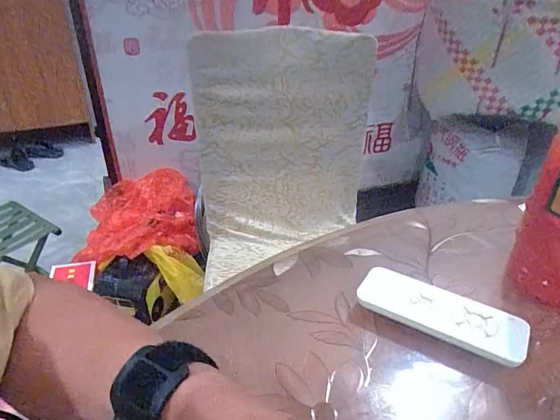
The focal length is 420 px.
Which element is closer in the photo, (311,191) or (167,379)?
(167,379)

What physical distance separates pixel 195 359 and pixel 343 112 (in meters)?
0.763

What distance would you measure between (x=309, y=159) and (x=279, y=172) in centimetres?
7.7

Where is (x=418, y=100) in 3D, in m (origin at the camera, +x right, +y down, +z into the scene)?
(0.463, -0.366, 1.402)

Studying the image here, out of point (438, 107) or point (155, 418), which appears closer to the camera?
point (155, 418)

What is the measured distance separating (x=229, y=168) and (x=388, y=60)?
64.6 cm

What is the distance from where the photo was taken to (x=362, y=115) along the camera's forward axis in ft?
3.056

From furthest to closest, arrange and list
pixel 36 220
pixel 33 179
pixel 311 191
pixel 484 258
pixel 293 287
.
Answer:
pixel 33 179, pixel 36 220, pixel 311 191, pixel 484 258, pixel 293 287

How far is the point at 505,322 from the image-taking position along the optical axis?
331mm

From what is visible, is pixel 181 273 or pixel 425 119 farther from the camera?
pixel 425 119

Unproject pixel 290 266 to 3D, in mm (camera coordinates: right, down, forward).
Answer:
(11, 56, 420)

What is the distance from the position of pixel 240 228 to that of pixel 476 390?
2.541 feet

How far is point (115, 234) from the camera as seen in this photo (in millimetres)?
1209

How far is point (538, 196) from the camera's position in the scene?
36.7 cm

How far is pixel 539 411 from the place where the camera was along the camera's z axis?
0.288 meters

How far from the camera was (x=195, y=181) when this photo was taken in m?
1.386

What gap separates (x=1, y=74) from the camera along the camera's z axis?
7.555ft

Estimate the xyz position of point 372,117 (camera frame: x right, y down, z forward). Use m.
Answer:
(0.318, -0.319, 1.443)

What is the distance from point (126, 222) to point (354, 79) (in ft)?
2.412

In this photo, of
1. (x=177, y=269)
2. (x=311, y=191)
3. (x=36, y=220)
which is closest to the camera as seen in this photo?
(x=311, y=191)

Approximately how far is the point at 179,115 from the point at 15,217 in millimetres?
658

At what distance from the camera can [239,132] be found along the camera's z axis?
921 millimetres

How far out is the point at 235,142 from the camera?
94.2 centimetres
